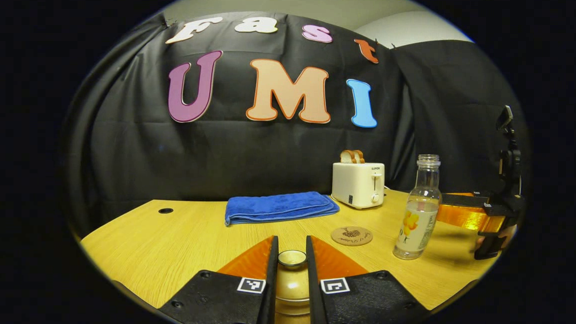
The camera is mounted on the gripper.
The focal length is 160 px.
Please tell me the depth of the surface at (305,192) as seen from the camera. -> From where the picture was taken, the surface at (305,192) is about 655 millimeters away.
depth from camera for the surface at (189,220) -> The surface at (189,220) is at a depth of 372 millimeters.
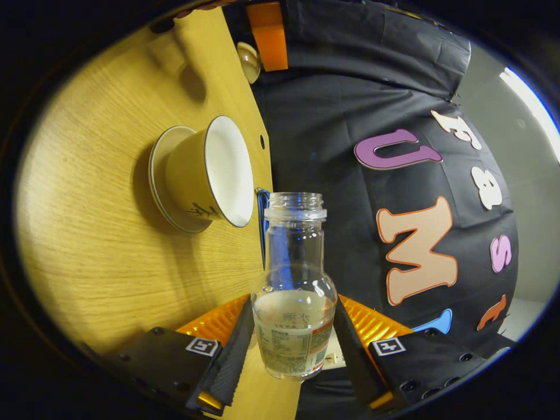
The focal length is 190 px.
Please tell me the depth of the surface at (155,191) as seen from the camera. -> From where the picture was taken, the surface at (155,191) is about 105 millimeters away.
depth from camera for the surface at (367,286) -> The surface at (367,286) is at a depth of 502 millimeters.
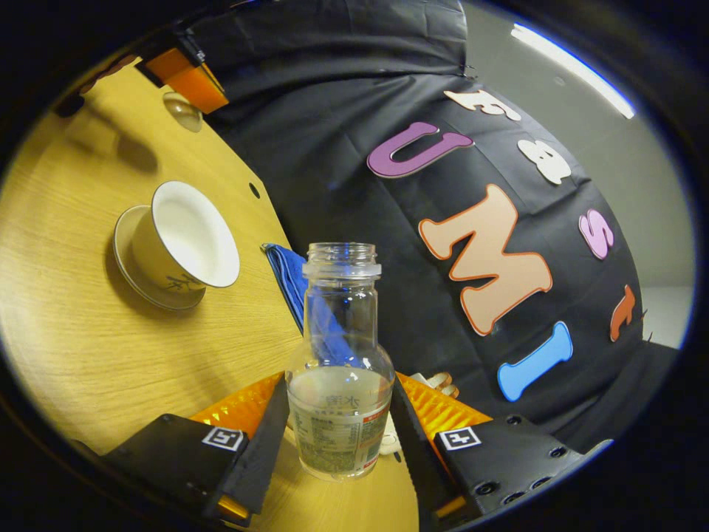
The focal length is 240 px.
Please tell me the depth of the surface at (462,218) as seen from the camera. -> From where the picture was taken, the surface at (462,218) is about 608 millimeters away.
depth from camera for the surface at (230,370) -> The surface at (230,370) is at a depth of 163 millimeters.
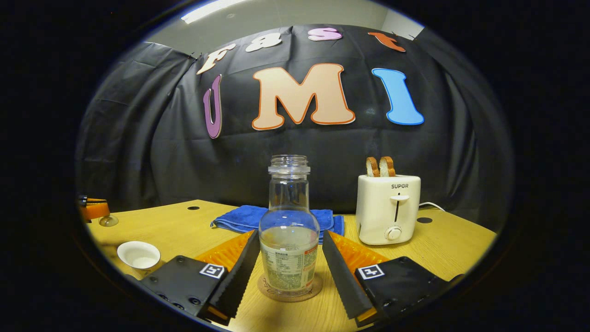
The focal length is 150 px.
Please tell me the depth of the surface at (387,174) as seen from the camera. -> From where the picture was taken, the surface at (387,174) is about 314 millimeters away.
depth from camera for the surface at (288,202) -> The surface at (288,202) is at a depth of 122 millimeters.
